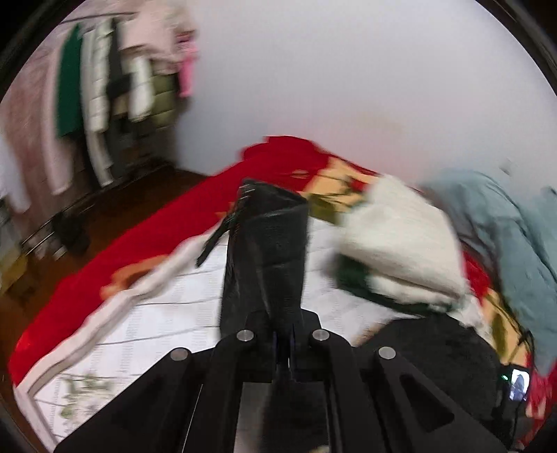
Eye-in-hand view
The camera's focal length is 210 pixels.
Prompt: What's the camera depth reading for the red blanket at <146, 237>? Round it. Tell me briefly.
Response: 56 cm.

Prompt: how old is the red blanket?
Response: Can't tell from a photo.

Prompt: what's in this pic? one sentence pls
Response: A gripper's dark fingers reach over a bed with a white sheet, a red blanket and dark fabric on it, with clothes hanging at the left.

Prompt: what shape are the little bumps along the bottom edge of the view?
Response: They look round, like small knobs or bolt heads.

